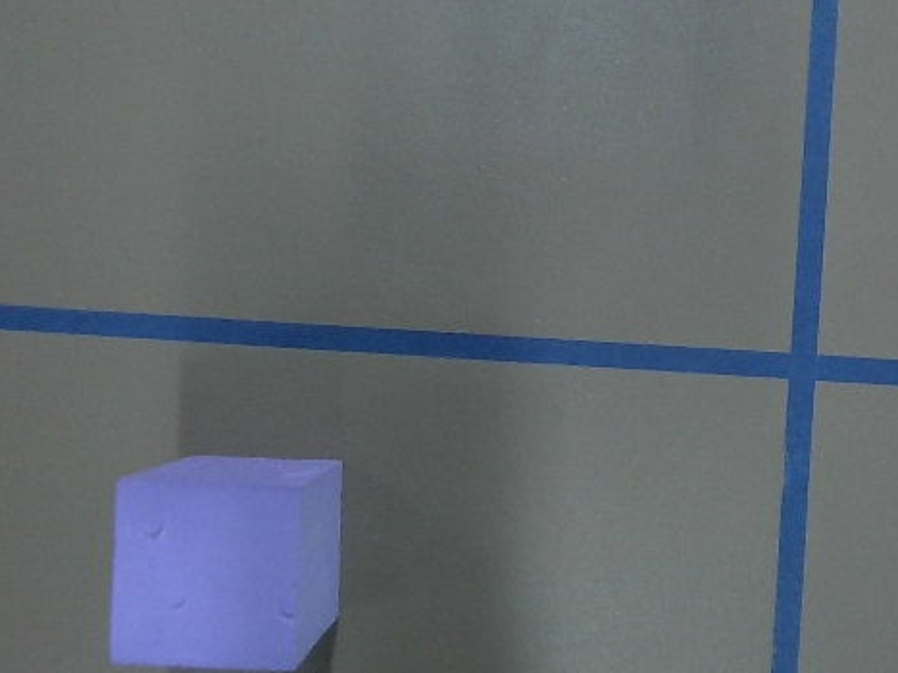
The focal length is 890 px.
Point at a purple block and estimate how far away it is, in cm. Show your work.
Position in the image: (224, 583)
Endpoints: (113, 559), (338, 566)
Span in pixels = sqrt((338 - 113)^2 + (566 - 559)^2) = 225 px
Real span: about 7.9 cm
Distance = focal length * real span / span in pixels = 890 * 7.9 / 225 = 31.2 cm
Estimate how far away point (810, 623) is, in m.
0.342
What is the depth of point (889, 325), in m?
0.343
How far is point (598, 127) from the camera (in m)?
0.347
